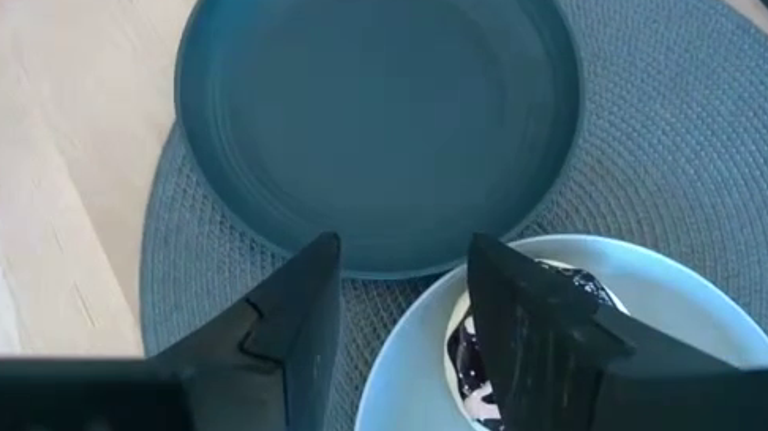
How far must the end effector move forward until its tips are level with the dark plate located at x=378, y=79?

~17.7 cm

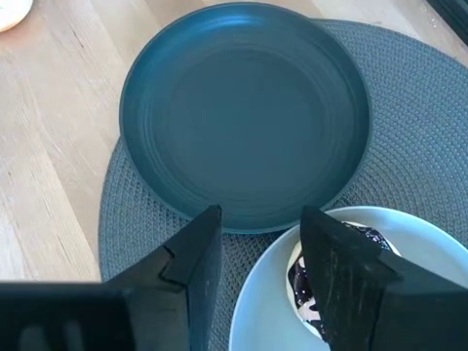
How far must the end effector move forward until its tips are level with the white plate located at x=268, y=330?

~7.4 cm

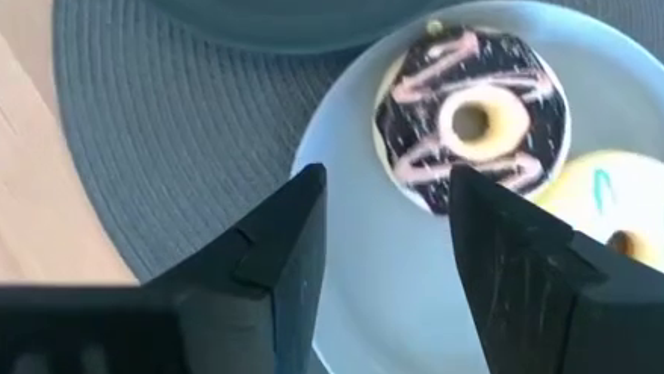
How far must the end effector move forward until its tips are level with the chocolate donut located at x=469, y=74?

~9.8 cm

